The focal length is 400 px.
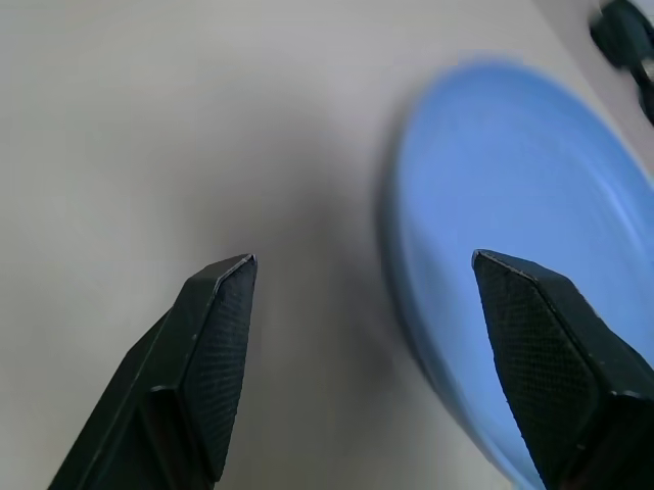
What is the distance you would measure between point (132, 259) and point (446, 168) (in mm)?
119

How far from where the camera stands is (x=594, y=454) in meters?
0.061

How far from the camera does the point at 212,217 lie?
12.1 cm

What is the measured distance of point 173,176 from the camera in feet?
0.396

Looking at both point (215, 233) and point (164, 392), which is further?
point (215, 233)

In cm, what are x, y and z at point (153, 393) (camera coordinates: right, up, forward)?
(-2.4, -2.2, 5.8)

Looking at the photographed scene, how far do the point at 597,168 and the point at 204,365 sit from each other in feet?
0.814

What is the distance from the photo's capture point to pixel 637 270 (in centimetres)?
22.5

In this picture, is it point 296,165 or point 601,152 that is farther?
point 601,152

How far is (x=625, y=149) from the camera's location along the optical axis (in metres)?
0.230

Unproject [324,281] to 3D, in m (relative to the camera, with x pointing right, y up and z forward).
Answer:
(0.001, -0.011, 0.128)

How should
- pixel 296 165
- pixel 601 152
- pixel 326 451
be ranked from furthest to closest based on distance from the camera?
1. pixel 601 152
2. pixel 296 165
3. pixel 326 451

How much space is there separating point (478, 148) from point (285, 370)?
5.20 inches

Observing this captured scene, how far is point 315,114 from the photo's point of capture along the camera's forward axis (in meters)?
0.155

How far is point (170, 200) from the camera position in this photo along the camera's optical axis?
117 millimetres

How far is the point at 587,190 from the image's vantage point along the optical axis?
0.223 m

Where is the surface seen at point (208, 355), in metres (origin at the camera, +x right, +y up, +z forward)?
(-0.019, -0.019, 0.068)

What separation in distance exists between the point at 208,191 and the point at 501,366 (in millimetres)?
93

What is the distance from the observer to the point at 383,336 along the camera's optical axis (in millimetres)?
129

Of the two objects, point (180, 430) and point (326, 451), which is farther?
point (326, 451)

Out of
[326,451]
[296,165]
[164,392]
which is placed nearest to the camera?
[164,392]

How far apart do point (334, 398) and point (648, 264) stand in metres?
0.220
